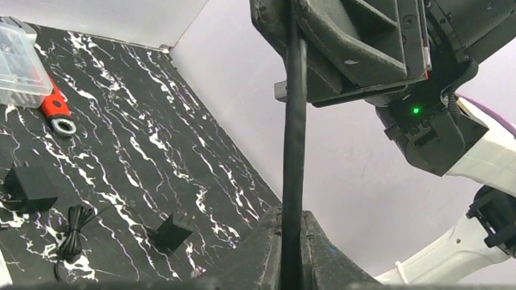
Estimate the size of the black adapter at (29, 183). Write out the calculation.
Real span: about 5.6 cm
Endpoints: (28, 166), (32, 213)
Span in pixels = sqrt((32 - 28)^2 + (213 - 166)^2) = 47 px
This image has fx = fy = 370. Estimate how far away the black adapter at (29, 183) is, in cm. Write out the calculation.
Distance from the camera = focal length * real span / span in pixels = 370 * 5.6 / 47 = 44.1 cm
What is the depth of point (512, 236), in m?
0.438
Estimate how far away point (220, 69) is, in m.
0.969
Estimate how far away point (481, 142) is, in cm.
31.3
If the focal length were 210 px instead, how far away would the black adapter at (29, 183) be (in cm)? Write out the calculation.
Distance from the camera = focal length * real span / span in pixels = 210 * 5.6 / 47 = 25.0 cm
